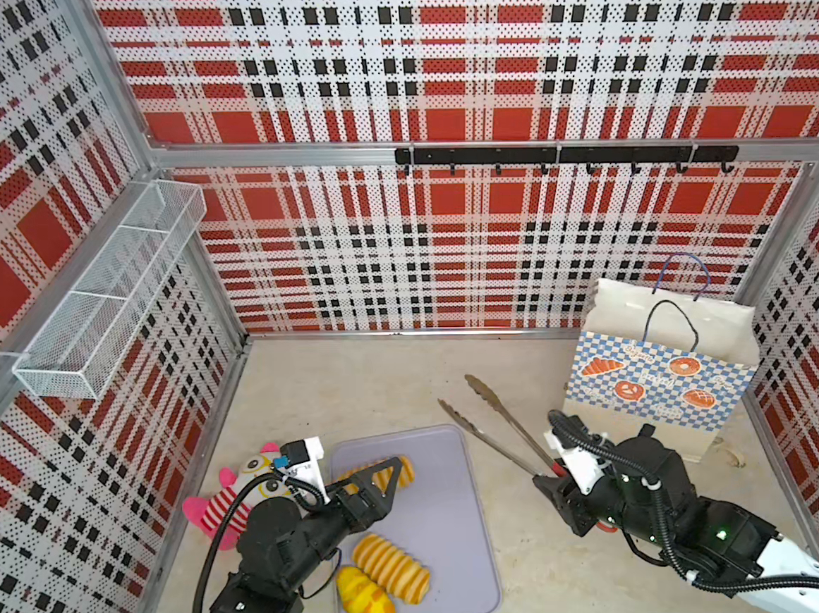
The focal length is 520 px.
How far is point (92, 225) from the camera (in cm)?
79.4
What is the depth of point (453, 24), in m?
0.773
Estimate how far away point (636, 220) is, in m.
1.052
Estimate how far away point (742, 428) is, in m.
1.070
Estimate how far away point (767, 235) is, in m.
1.056
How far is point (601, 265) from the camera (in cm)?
115.5
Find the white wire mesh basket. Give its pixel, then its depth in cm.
(76, 354), 69.2 cm
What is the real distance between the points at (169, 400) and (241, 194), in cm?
42.2
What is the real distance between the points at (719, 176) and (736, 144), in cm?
8.1
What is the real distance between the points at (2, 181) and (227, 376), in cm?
62.6
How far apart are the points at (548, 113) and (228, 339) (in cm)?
86.3
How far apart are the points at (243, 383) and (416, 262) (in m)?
0.472
